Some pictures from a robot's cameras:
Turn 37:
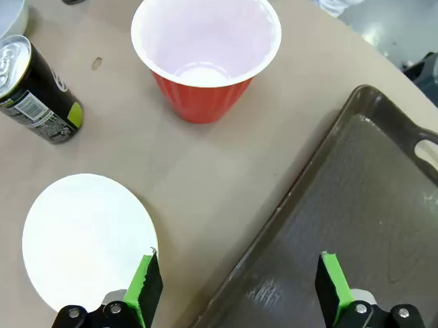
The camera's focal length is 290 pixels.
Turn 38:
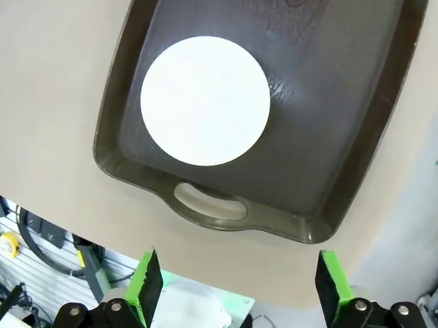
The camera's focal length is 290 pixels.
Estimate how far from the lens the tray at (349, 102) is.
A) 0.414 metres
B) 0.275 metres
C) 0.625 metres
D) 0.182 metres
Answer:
B
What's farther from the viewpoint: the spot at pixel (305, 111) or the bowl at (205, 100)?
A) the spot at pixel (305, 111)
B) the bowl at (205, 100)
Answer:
A
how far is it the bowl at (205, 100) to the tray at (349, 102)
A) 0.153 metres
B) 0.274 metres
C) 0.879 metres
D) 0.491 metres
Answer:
A
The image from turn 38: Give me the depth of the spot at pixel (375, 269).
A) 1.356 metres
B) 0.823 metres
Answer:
A
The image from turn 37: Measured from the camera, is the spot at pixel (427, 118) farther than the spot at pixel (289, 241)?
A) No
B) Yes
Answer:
B
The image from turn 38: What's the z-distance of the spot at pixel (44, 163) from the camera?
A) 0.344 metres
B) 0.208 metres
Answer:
A
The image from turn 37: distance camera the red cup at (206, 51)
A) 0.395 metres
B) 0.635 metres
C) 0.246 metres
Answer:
C
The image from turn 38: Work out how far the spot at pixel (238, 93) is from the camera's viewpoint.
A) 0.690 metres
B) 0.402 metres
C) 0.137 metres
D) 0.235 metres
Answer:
D
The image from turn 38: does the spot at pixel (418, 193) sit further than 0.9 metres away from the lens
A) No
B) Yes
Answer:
B
